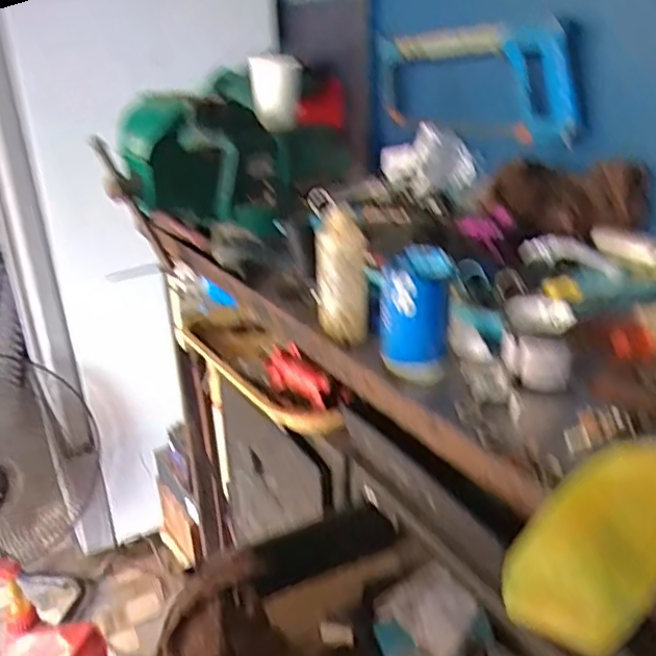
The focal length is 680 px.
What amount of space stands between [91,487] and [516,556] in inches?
56.40

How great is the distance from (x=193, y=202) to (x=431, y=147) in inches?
15.04

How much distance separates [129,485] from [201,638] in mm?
1312

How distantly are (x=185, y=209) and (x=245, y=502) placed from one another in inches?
18.73

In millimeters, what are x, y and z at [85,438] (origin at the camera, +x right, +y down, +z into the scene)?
(-543, 249, 1530)

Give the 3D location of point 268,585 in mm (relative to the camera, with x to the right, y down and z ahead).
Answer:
(-52, 226, 598)

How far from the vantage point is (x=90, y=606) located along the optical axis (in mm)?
1576

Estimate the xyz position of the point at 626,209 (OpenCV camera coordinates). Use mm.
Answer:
(326, -129, 746)

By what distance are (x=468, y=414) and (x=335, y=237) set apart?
0.196 metres

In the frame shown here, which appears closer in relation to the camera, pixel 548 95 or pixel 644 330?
pixel 644 330

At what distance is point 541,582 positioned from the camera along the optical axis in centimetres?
29.8

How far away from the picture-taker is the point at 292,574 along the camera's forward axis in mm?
603

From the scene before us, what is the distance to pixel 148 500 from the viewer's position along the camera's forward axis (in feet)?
5.552

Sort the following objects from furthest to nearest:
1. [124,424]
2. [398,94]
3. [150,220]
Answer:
1. [124,424]
2. [398,94]
3. [150,220]

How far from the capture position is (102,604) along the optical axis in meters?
1.589

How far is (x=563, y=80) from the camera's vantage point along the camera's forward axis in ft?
2.629

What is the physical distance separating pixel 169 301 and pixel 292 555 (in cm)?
68.3

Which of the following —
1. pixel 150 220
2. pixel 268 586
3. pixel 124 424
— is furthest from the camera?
pixel 124 424

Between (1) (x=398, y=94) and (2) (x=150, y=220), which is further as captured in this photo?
(1) (x=398, y=94)

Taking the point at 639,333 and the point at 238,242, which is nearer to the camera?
the point at 639,333

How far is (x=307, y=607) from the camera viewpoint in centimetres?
62.0

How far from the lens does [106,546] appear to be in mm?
1654

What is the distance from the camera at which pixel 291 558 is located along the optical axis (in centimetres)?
59.7
